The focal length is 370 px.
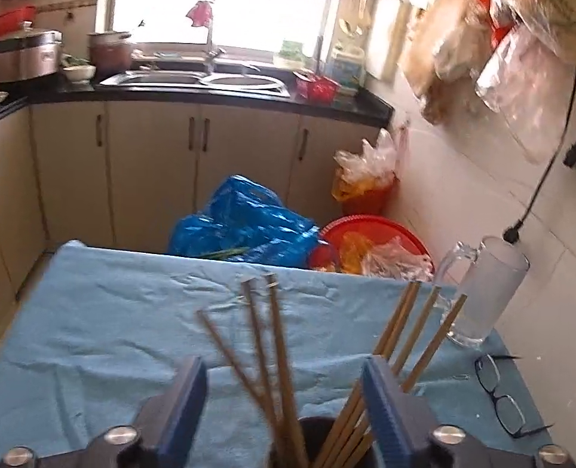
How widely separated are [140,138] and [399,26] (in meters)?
1.085

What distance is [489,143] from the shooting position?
0.761 metres

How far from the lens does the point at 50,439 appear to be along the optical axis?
0.848 feet

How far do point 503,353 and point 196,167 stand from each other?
1225 mm

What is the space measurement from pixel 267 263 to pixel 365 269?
318mm

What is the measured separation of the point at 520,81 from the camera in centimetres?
52.8

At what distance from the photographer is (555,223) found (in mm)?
550

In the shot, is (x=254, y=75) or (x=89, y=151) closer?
(x=89, y=151)

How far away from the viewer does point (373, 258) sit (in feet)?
3.077

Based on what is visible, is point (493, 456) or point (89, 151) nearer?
point (493, 456)

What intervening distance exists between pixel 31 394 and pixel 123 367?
113 millimetres

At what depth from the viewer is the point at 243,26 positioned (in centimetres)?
164.8

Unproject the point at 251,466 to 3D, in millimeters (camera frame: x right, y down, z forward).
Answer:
(-34, 216, 293)

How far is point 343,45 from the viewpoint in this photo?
1.556m

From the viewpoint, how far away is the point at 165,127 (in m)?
1.288

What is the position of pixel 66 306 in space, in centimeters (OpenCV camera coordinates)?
(-28.7, 8.8, 40.7)

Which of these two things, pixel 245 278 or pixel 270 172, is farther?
pixel 270 172
